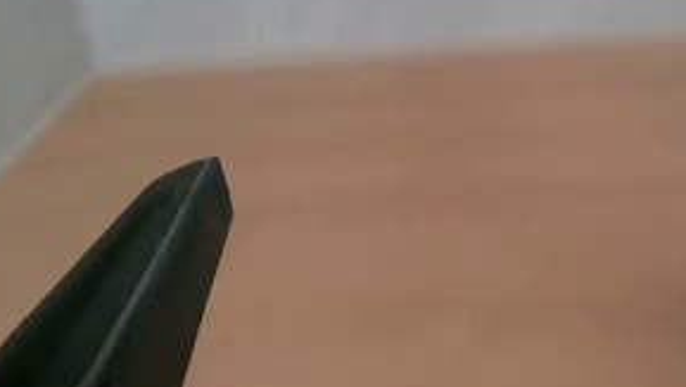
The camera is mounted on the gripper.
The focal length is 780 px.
At what distance from the camera does the point at (532, 271) appear? Use centimetres.
Estimated at 56.4 centimetres.
How far is the point at (267, 34) located from the point at (634, 314)? Use centimetres.
About 63.0 centimetres, straight-line.
Estimate depth: the point at (267, 34). Use centimetres.
I'd estimate 99.0 centimetres.
Depth comparison between the point at (634, 314) and the point at (411, 138): which is farther?
The point at (411, 138).
Is the point at (328, 22) nearer the camera than the point at (267, 366), or is it the reverse?
The point at (267, 366) is closest.
